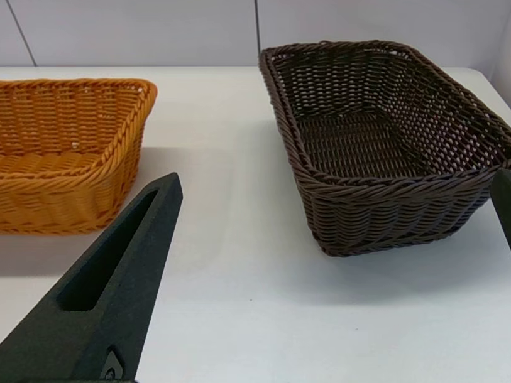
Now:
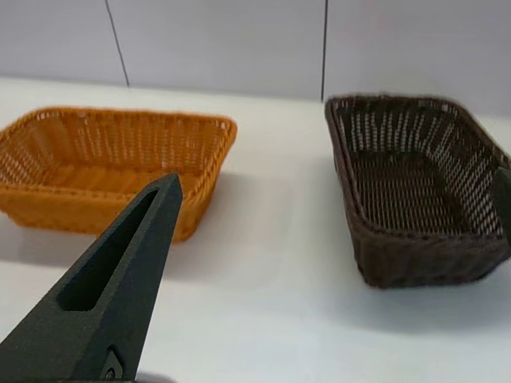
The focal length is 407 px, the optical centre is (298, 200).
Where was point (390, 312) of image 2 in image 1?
[354, 280]
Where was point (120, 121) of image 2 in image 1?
[12, 94]
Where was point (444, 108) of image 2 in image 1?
[393, 51]
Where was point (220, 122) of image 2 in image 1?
[136, 84]
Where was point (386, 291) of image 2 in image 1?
[348, 257]
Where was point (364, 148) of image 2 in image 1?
[308, 104]
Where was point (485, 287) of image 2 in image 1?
[459, 240]
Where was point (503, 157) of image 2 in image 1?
[464, 93]
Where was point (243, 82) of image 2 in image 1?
[169, 50]
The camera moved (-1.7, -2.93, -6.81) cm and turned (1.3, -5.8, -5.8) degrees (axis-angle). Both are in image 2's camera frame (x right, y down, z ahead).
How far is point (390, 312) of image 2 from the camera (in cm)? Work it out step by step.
In image 1: (354, 280)
Lens distortion: small
Corrected for the turn = (354, 280) rotated by (-1.3, 5.8, 5.8) degrees = (388, 299)
Disparity in y = 299 - 312 = -13 px
Pixels from centre = 299 - 200 = 99 px
Depth = (focal length · move down - pixels from centre · move ahead) / disparity = (407 · (-2.93) - 99 · (-6.81)) / (-13) = (-1192.51 - (-674.19)) / (-13) = -518.32 / (-13) = 39.9 cm
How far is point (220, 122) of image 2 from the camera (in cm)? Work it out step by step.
In image 1: (136, 84)
Lens distortion: small
Corrected for the turn = (136, 84) rotated by (-1.3, 5.8, 5.8) degrees = (194, 84)
Disparity in y = 84 - 122 = -38 px
Pixels from centre = 84 - 200 = -116 px
Depth = (focal length · move down - pixels from centre · move ahead) / disparity = (407 · (-2.93) - (-116) · (-6.81)) / (-38) = (-1192.51 - 789.96) / (-38) = -1982.47 / (-38) = 52.2 cm
